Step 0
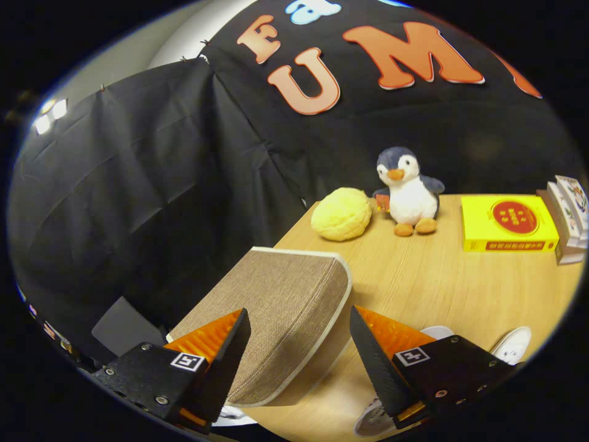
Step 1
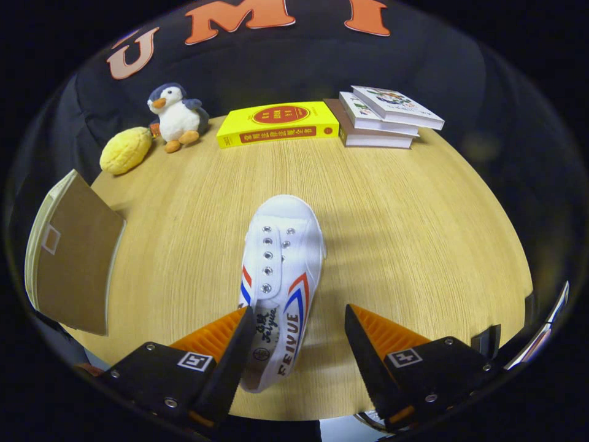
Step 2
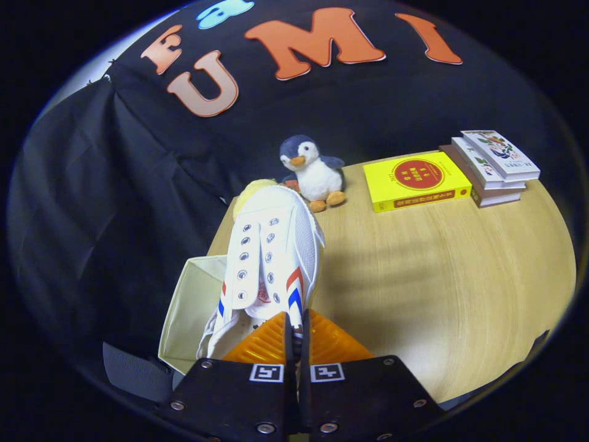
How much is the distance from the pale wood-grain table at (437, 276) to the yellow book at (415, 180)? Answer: Roughly 26.5 centimetres.
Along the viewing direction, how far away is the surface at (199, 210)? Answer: Roughly 98.1 centimetres.
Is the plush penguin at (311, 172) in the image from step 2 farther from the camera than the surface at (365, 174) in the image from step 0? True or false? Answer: False.
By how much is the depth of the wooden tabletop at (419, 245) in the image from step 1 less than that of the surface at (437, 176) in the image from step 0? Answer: 33.7 centimetres.
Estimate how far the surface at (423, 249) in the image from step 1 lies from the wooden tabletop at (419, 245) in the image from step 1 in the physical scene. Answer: Roughly 0.8 centimetres.
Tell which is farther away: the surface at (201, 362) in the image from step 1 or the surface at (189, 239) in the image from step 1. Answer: The surface at (189, 239) in the image from step 1.
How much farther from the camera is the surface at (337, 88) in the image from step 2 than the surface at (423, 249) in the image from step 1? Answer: 26.7 centimetres.
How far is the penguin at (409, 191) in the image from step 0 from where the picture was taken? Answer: Roughly 42.0 centimetres.
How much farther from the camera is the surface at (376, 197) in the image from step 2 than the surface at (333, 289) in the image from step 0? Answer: 19.2 centimetres.
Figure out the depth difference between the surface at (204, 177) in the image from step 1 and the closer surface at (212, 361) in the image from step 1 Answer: Roughly 28.1 centimetres.
